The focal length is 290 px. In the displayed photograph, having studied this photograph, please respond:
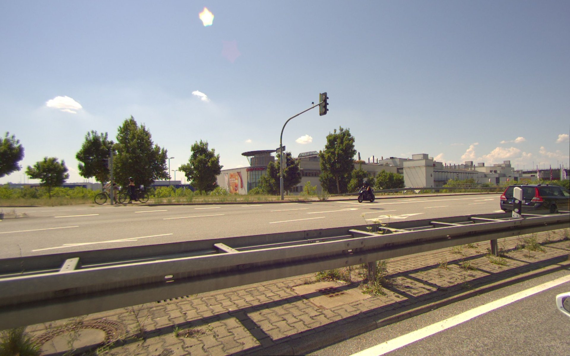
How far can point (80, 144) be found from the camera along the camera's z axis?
34.8 metres

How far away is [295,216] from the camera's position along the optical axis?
39.2 ft

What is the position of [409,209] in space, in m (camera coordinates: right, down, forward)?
(6.29, 1.45, 15.01)

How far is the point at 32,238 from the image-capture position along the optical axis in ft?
23.0

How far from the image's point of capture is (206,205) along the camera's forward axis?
53.9ft

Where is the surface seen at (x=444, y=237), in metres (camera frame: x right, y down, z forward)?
(2.31, 0.81, 4.30)

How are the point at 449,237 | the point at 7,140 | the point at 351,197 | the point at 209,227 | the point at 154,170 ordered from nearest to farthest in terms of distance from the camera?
1. the point at 449,237
2. the point at 209,227
3. the point at 351,197
4. the point at 154,170
5. the point at 7,140

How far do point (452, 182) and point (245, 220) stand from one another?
1800 inches

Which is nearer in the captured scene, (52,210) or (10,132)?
(52,210)

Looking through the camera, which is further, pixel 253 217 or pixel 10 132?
pixel 10 132

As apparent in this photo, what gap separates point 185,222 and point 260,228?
307cm

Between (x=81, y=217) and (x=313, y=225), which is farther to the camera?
(x=81, y=217)

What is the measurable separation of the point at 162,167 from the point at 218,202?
16.6 metres

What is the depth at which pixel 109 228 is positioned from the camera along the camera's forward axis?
8376 millimetres

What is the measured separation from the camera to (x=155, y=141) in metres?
32.0

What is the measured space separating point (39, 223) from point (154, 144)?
2323 cm

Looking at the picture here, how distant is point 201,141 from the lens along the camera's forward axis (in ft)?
128

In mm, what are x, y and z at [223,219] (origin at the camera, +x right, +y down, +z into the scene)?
(-2287, 1368, 10590)

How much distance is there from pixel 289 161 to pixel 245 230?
106ft

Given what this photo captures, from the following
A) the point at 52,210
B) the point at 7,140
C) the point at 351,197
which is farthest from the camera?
the point at 7,140

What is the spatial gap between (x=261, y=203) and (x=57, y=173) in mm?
42556

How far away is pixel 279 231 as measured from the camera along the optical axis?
8323 millimetres

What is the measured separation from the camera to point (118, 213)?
12.1 m
